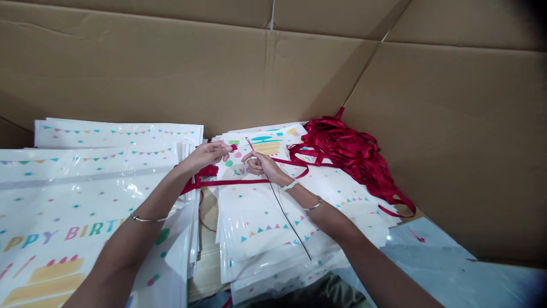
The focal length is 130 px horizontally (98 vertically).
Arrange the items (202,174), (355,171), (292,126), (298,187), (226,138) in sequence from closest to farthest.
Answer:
(298,187) → (202,174) → (355,171) → (226,138) → (292,126)

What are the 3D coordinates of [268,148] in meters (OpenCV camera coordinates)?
(-0.014, -0.038, 0.549)

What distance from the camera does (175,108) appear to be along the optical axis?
0.482 m

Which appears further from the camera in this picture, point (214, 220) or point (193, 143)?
point (193, 143)

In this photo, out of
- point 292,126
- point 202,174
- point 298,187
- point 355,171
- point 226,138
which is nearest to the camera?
point 298,187

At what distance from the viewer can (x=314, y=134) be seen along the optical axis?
1.854 ft

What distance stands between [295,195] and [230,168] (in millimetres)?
248

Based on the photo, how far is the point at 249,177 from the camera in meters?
0.431

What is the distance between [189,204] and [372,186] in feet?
1.828

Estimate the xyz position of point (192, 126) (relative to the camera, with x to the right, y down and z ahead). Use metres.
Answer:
(-0.271, -0.127, 0.456)

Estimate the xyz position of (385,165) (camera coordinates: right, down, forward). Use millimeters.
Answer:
(408, 50, 483)

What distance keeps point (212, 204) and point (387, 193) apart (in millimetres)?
528

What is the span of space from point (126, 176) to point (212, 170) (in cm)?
21.8

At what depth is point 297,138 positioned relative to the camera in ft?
1.942

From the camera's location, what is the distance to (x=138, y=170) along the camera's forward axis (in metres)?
0.370

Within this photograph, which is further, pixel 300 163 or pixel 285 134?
pixel 285 134

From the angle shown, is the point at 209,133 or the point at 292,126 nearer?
the point at 209,133

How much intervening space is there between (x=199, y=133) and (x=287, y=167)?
341mm

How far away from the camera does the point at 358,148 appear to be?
52.1 centimetres

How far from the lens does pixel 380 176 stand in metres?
0.450

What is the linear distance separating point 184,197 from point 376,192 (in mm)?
572

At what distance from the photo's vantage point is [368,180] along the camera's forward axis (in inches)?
18.06

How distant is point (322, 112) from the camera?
624 mm
